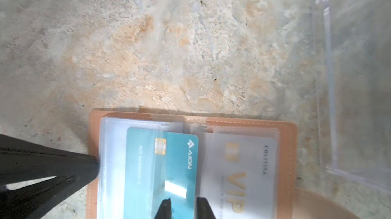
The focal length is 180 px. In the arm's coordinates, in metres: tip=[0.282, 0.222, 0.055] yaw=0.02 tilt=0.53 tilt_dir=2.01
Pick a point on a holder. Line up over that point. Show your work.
Holder: at (92, 184)
Going straight down, the gripper lands at: (198, 179)
Gap right in the image ≈ -0.095 m
Gap up in the image ≈ -0.014 m
Image right, in the arm's axes = (cos(yaw), sin(yaw)) = (cos(0.02), sin(0.02)) = (1.000, 0.020)
Image up, in the arm's axes = (-sin(yaw), cos(yaw)) = (-0.020, 1.000)
Move = gap right · image right + gap up · image up = -0.095 · (1.000, 0.020) + (-0.014) · (-0.020, 1.000) = (-0.095, -0.016) m
New position = tip + move = (0.282, 0.222) + (-0.095, -0.016) = (0.187, 0.206) m
Distance to move = √((-0.095)² + (-0.016)²) = 0.096 m
Lined up already (within 0.02 m)? 0.096 ≥ 0.02, so no
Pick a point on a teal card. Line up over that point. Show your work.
Teal card: at (147, 184)
Going straight down, the gripper lands at: (198, 179)
Gap right in the image ≈ -0.041 m
Gap up in the image ≈ -0.008 m
Image right, in the arm's axes = (cos(yaw), sin(yaw)) = (cos(0.02), sin(0.02)) = (1.000, 0.020)
Image up, in the arm's axes = (-sin(yaw), cos(yaw)) = (-0.020, 1.000)
Move = gap right · image right + gap up · image up = -0.041 · (1.000, 0.020) + (-0.008) · (-0.020, 1.000) = (-0.041, -0.009) m
New position = tip + move = (0.282, 0.222) + (-0.041, -0.009) = (0.241, 0.213) m
Distance to move = √((-0.041)² + (-0.009)²) = 0.042 m
Lined up already (within 0.02 m)? 0.042 ≥ 0.02, so no
